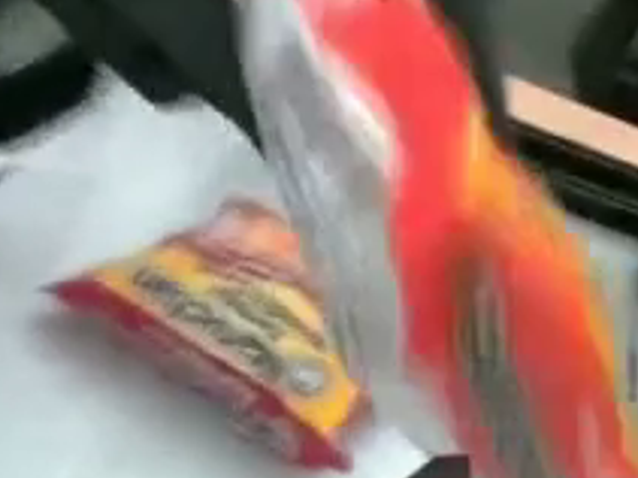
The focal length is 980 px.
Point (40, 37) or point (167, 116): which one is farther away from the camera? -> Point (167, 116) is farther.
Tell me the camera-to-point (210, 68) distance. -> It's 0.184 m away.
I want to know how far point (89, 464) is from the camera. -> Depth: 0.390 m.
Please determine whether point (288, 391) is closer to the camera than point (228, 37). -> nope
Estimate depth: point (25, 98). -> Depth: 0.240 m.
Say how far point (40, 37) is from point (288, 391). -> Straight line: 0.201 m.
